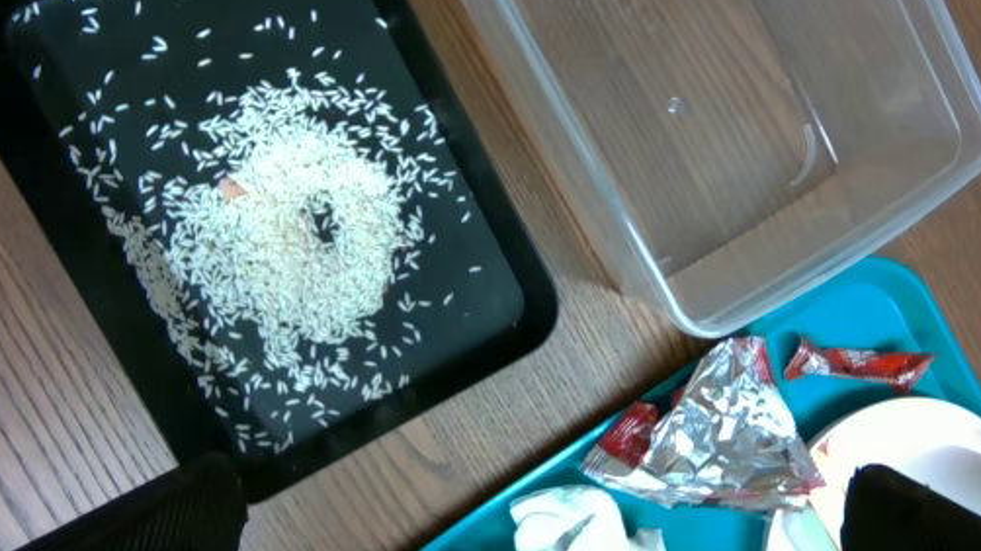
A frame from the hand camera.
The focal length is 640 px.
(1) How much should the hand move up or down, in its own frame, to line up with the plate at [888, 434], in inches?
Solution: 7.1 down
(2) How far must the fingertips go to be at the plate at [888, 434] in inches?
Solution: 13.7
